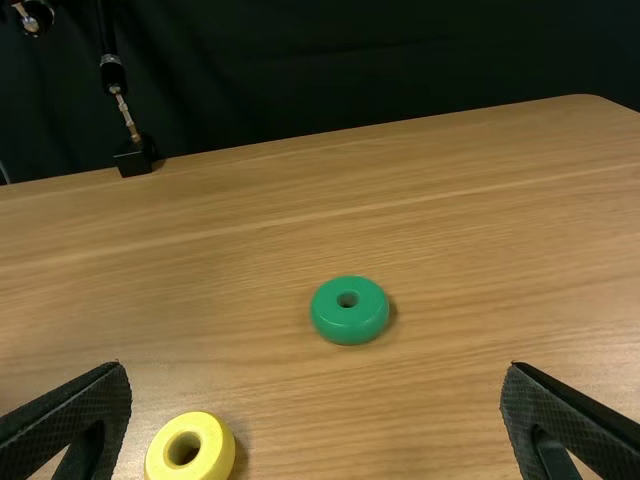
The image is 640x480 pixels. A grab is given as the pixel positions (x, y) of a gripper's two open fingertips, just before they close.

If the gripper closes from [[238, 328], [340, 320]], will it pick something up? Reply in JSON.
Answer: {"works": false, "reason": "finger_hits_object"}

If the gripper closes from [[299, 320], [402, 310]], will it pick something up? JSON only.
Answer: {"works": true}

